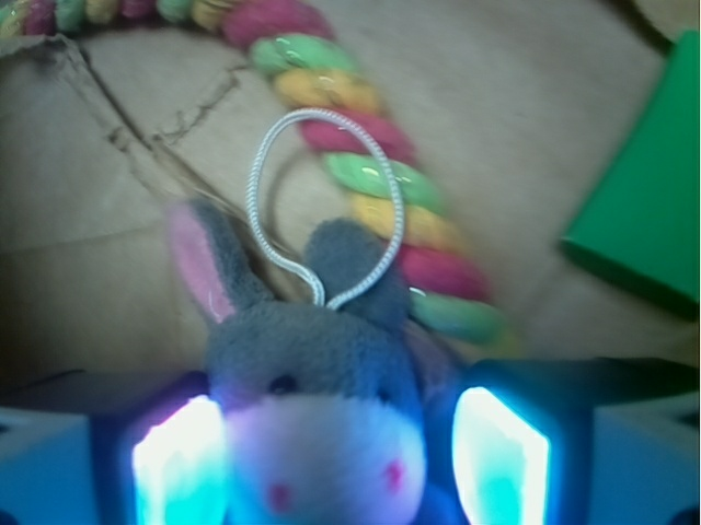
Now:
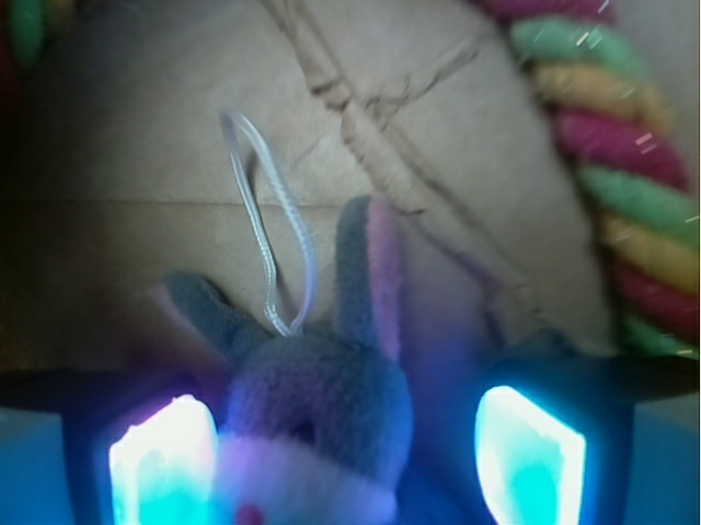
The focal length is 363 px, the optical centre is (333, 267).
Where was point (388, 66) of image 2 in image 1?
[165, 108]
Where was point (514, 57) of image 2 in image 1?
[265, 78]
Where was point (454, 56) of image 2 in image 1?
[216, 88]
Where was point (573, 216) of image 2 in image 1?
[340, 198]
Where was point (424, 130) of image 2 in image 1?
[201, 153]
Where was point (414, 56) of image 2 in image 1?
[185, 96]
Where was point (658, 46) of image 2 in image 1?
[409, 27]
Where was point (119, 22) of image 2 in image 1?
out of view
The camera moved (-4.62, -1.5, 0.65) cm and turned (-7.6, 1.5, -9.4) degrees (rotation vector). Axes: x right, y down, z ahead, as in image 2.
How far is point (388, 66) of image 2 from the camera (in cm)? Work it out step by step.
In image 1: (165, 108)
Lens distortion: small
With the camera's turn undone = (165, 108) rotated by (7.6, -1.5, 9.4) degrees = (175, 15)
Shift in x = 175 - 388 = -213 px
Pixels from centre = 175 - 333 = -158 px
Depth = (focal length * move right - pixels from centre * move ahead) / shift = (363 * (-4.62) - (-158) * 0.65) / (-213) = (-1677.06 - (-102.7)) / (-213) = -1574.36 / (-213) = 7.4 cm
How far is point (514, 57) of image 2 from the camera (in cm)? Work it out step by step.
In image 1: (265, 78)
Lens distortion: too large to triangulate
Depth ≈ 7.0 cm
